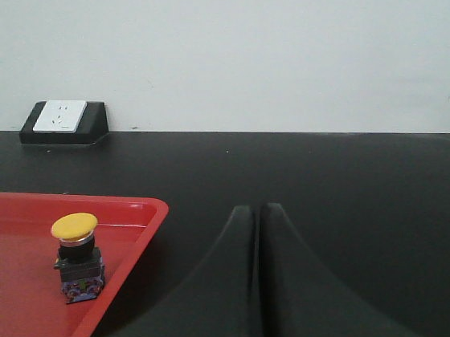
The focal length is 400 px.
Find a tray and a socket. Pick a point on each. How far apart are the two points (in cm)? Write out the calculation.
Tray: at (34, 310), depth ≈ 37.0 cm
Socket: at (59, 117), depth ≈ 83.6 cm
Difference across the image ≈ 28.4 cm
Depth difference = 83.6 - 37.0 = 46.6 cm
Total distance = √(difference across the image² + depth difference²) = √(28.4² + 46.6²) = 54.6 cm
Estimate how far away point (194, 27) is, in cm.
81.9
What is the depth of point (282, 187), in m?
0.61
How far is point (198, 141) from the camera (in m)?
0.82
